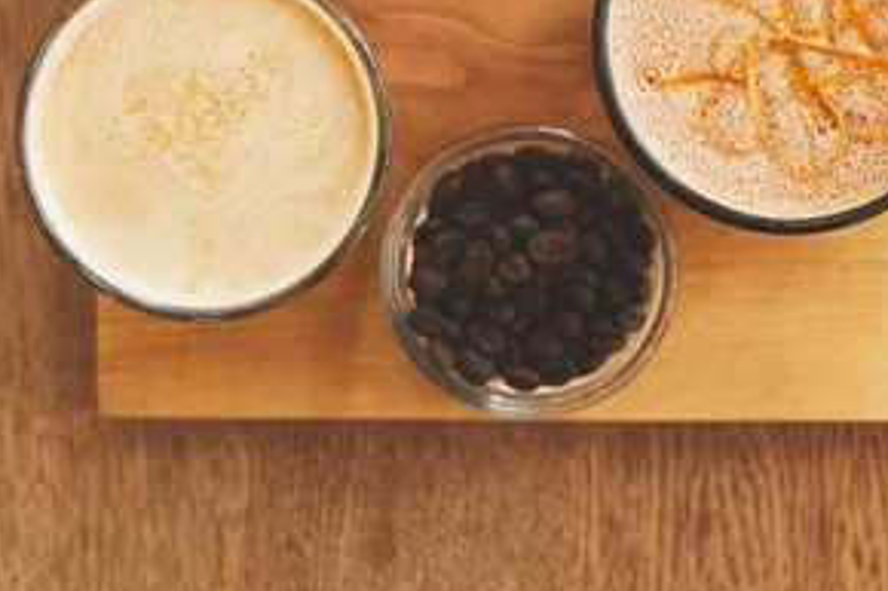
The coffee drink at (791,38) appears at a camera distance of 518 mm.
